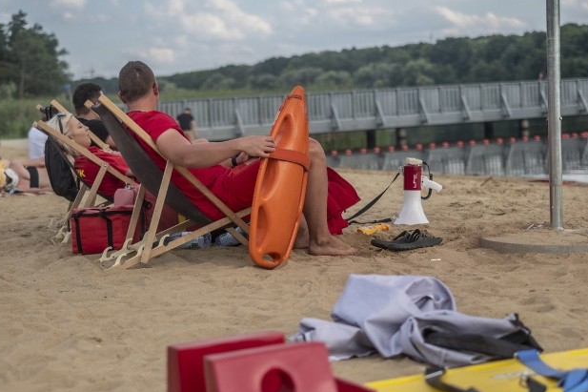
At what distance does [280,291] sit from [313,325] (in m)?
1.14

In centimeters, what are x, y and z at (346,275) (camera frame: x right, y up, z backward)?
(28, -42, -507)

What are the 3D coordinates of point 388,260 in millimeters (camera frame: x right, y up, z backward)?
(539, -370, -5511)

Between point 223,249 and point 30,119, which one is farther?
point 30,119

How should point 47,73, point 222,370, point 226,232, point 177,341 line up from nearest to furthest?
1. point 222,370
2. point 177,341
3. point 226,232
4. point 47,73

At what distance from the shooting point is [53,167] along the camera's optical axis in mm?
7328

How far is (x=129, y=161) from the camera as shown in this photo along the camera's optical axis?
5529 mm

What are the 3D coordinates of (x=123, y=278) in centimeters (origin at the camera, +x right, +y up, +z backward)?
(-93, -45, -529)

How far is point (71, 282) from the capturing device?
5297 millimetres

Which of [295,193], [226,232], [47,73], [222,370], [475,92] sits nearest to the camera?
[222,370]

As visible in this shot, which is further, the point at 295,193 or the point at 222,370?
the point at 295,193

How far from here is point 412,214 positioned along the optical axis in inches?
275

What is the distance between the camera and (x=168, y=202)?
5.65 meters

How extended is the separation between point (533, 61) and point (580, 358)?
53.2 metres

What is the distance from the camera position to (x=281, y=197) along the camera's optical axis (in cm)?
531

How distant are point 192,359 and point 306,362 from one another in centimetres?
35

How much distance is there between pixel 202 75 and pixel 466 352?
205 feet

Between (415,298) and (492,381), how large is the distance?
2.85ft

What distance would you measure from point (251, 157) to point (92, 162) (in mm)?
1473

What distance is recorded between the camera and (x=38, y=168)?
11884mm

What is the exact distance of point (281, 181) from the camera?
530cm

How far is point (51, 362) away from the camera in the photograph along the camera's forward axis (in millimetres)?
3630
